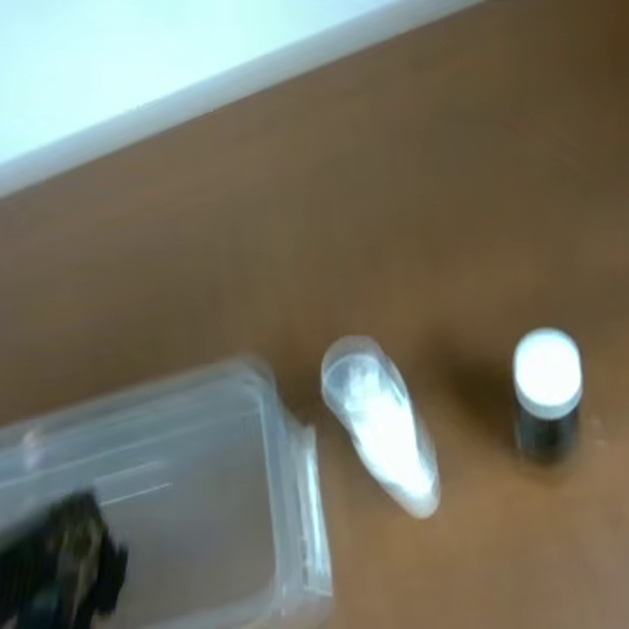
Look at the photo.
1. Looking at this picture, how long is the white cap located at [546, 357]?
4 centimeters.
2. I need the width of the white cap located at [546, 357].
3 centimeters.
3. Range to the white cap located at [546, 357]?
26 centimeters.
